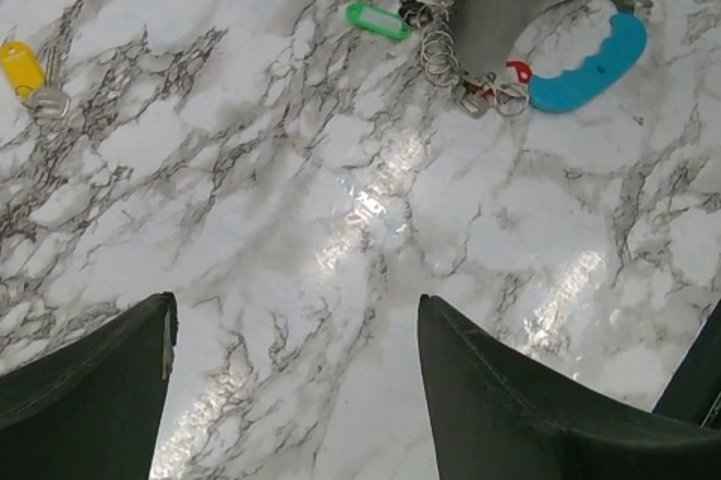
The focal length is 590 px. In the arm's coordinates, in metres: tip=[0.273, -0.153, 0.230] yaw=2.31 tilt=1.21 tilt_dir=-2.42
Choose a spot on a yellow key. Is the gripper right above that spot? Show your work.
Yellow key: pixel (18, 62)
Where the gripper would land: (295, 385)
Offset right in the image: about -0.192 m
Offset up in the image: about 0.213 m
Image right, in the arm's axes = (cos(yaw), sin(yaw)) = (cos(2.31), sin(2.31)) = (-0.674, 0.739)
Image up, in the arm's axes = (-sin(yaw), cos(yaw)) = (-0.739, -0.674)
Move = offset right * image right + offset up * image up = -0.192 * (-0.674, 0.739) + 0.213 * (-0.739, -0.674) = (-0.028, -0.285) m
Goal = tip + move = (0.273, -0.153) + (-0.028, -0.285) = (0.245, -0.438) m
Length of the move = sqrt((-0.028)^2 + (-0.285)^2) = 0.286 m
Lined up (within 0.02 m)? 0.286 >= 0.02, so no
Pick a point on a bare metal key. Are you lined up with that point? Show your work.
Bare metal key: pixel (48, 101)
Where the gripper would land: (295, 385)
Offset right in the image: about -0.169 m
Offset up in the image: about 0.185 m
Image right, in the arm's axes = (cos(yaw), sin(yaw)) = (cos(2.31), sin(2.31)) = (-0.674, 0.739)
Image up, in the arm's axes = (-sin(yaw), cos(yaw)) = (-0.739, -0.674)
Move = offset right * image right + offset up * image up = -0.169 * (-0.674, 0.739) + 0.185 * (-0.739, -0.674) = (-0.023, -0.250) m
Goal = tip + move = (0.273, -0.153) + (-0.023, -0.250) = (0.250, -0.403) m
Length of the move = sqrt((-0.023)^2 + (-0.250)^2) = 0.251 m
Lined up (within 0.02 m)? 0.251 >= 0.02, so no
